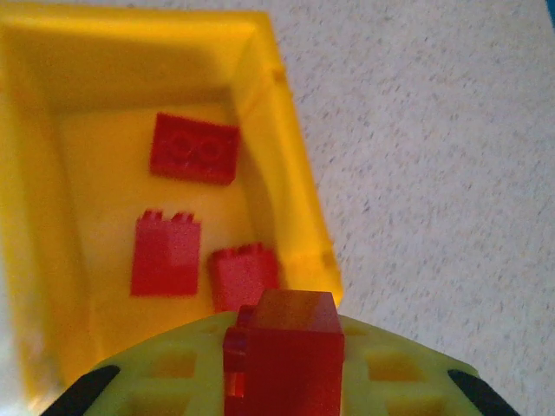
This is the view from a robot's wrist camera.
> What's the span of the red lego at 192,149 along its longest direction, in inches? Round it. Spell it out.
two inches
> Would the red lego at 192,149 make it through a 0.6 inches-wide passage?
no
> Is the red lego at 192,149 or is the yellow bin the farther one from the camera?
the red lego
